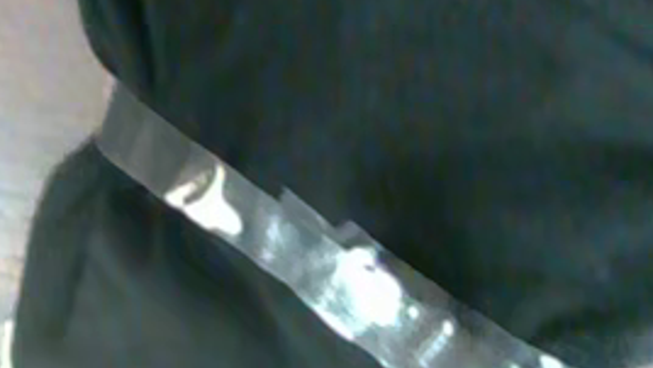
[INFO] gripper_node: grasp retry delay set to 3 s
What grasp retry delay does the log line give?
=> The log line gives a grasp retry delay of 3 s.
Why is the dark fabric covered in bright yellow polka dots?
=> It has no polka dots; it looks plain.
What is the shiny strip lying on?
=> The shiny, clear-looking strip lies across the dark fabric.
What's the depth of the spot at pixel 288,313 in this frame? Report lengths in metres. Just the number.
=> 0.125
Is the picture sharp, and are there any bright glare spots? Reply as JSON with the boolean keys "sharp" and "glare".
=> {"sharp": false, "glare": true}
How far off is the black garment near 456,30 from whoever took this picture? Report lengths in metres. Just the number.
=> 0.110
